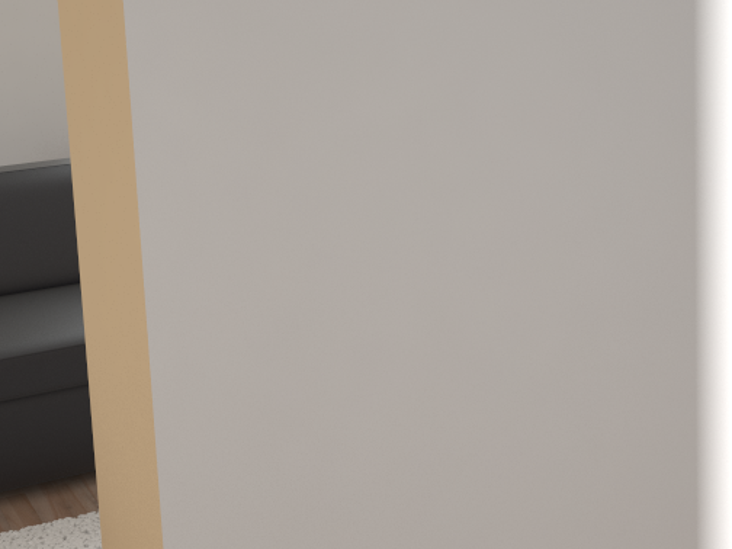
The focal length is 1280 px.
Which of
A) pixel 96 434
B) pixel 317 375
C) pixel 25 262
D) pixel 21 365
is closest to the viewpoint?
pixel 317 375

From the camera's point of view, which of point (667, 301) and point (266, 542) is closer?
point (266, 542)

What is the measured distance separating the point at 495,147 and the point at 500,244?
0.36 ft

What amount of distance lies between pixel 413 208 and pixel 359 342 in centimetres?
15

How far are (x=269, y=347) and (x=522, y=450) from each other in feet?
1.16

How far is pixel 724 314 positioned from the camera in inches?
63.4

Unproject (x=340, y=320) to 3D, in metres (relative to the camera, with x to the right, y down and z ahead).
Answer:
(-0.03, 0.05, 1.36)

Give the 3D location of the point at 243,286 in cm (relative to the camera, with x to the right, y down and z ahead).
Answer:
(-12, 1, 130)

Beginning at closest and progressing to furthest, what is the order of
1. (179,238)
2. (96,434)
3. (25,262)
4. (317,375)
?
1. (179,238)
2. (317,375)
3. (96,434)
4. (25,262)

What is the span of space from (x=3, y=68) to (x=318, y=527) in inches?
159

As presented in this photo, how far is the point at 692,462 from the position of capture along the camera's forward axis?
1637 millimetres

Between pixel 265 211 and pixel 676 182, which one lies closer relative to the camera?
pixel 265 211

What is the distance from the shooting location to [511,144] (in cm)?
141

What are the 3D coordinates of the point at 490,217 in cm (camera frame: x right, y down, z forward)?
(14, -6, 142)

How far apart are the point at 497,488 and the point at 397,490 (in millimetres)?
132

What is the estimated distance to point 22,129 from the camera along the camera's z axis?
201 inches

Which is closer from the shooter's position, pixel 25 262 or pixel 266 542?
pixel 266 542

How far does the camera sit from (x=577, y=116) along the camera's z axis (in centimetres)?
145

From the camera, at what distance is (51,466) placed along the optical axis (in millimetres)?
3777

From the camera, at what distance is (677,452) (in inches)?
63.9

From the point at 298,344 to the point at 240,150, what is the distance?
22cm

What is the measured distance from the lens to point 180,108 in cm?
122

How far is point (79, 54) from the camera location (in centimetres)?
134
